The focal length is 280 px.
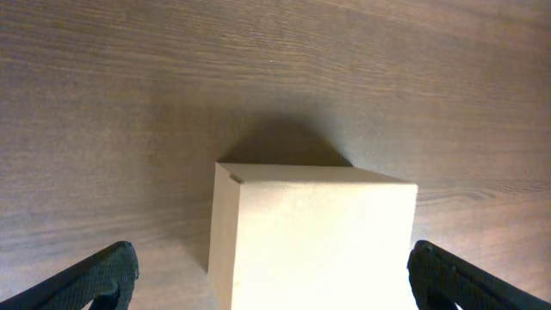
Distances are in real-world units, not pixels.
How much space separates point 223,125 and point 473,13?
1.434 ft

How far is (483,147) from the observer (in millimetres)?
495

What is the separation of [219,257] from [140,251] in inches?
3.47

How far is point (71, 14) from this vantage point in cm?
24.2

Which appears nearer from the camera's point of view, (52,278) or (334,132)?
(52,278)

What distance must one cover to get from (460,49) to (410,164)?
0.201 metres

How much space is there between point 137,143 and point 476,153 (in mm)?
537

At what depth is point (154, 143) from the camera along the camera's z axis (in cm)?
28.3

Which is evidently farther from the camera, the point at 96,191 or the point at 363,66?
the point at 363,66

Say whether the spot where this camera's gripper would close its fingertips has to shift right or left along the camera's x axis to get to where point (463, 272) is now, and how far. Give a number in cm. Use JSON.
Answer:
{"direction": "right", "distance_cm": 4.9}

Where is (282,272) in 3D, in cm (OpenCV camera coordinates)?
(0.6, 10.1, 24.2)

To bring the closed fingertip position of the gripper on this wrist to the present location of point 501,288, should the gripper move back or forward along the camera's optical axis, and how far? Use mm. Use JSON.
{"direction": "back", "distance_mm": 33}

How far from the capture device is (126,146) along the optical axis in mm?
274

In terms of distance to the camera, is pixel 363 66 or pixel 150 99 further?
pixel 363 66

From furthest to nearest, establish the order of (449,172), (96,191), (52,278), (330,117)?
(449,172)
(330,117)
(96,191)
(52,278)

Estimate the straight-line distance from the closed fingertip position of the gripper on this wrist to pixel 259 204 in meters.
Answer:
0.131

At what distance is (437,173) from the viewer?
457mm

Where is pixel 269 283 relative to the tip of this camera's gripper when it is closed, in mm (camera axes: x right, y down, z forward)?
(-5, 76, 143)

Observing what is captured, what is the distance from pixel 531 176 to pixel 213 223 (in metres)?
0.655

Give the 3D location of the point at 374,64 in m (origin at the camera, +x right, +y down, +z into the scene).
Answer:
(0.132, -0.124, 0.375)

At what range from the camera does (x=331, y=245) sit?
10.21 inches

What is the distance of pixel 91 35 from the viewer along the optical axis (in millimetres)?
250

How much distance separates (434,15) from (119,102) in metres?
0.436

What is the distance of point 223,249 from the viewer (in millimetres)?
258

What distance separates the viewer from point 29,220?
0.251 metres

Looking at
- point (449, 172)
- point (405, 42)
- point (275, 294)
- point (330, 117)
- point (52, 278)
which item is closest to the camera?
point (52, 278)

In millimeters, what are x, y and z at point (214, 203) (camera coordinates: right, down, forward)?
(-67, 52, 305)
